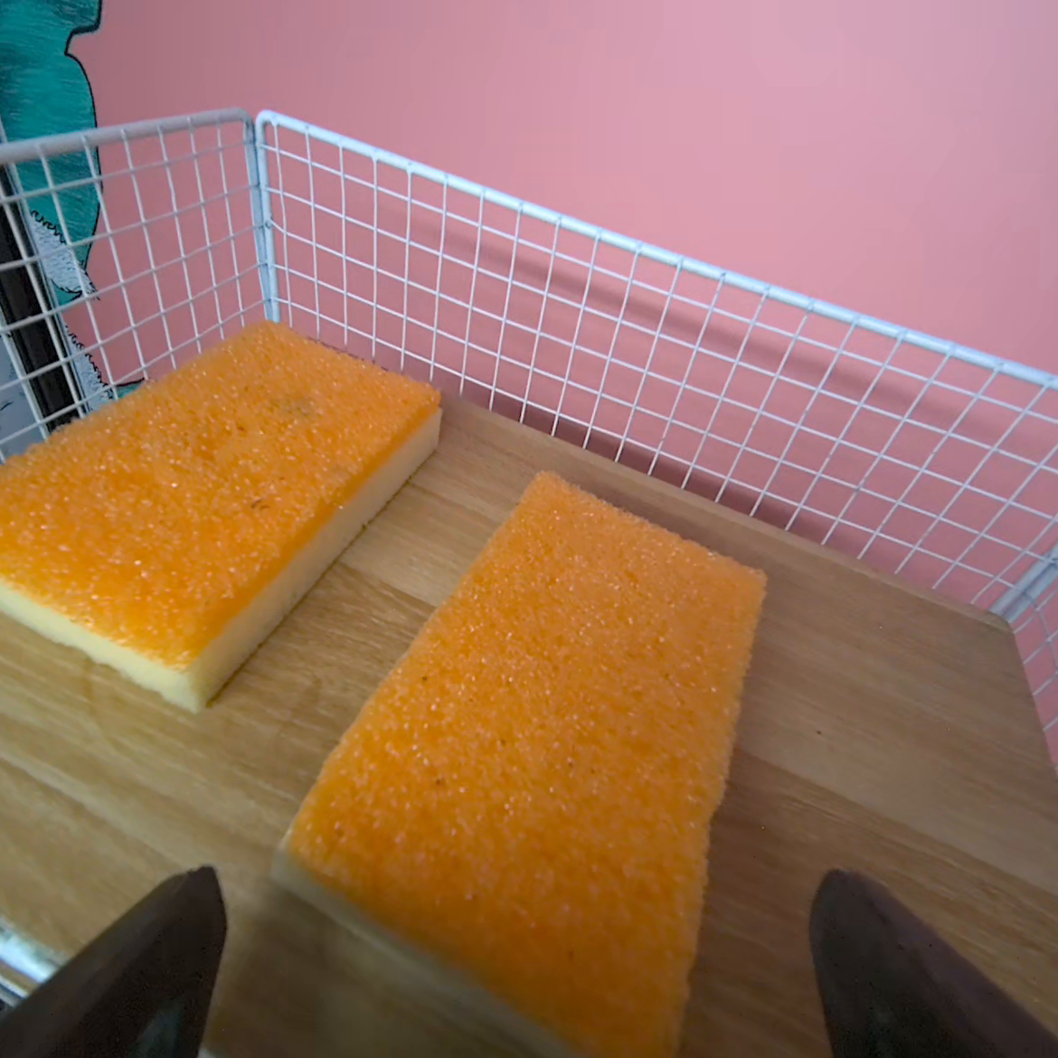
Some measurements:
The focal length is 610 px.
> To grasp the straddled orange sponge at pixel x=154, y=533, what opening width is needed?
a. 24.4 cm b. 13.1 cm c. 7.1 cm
c
